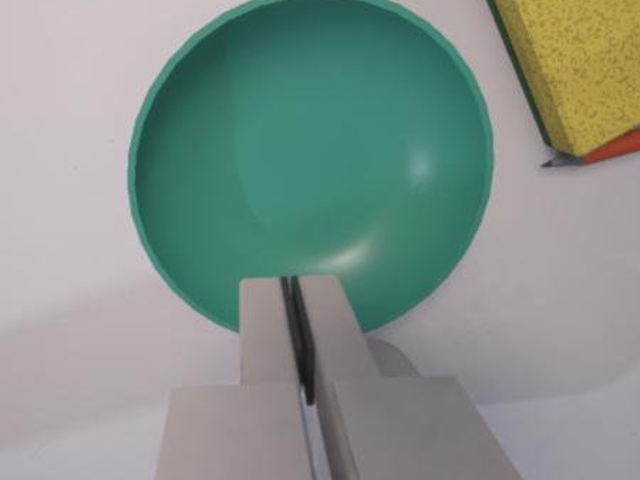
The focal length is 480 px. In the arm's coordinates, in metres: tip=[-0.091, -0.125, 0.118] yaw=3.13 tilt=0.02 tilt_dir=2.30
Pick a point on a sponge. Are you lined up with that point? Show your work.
Sponge: pixel (596, 4)
Spot straight below the gripper: (262, 177)
Gap right in the picture ≈ 0.129 m
Gap up in the picture ≈ 0.069 m
Picture right, in the arm's axes = (cos(yaw), sin(yaw)) = (cos(3.13), sin(3.13)) = (-1.000, 0.012)
Picture up, in the arm's axes = (-sin(yaw), cos(yaw)) = (-0.012, -1.000)
Move = gap right × picture right + gap up × picture up = 0.129 × (-1.000, 0.012) + 0.069 × (-0.012, -1.000) = (-0.130, -0.067) m
New position = tip + move = (-0.091, -0.125) + (-0.130, -0.067) = (-0.221, -0.192) m
Length of the move = √((-0.130)² + (-0.067)²) = 0.146 m
Lined up (within 0.02 m)? 0.146 ≥ 0.02, so no
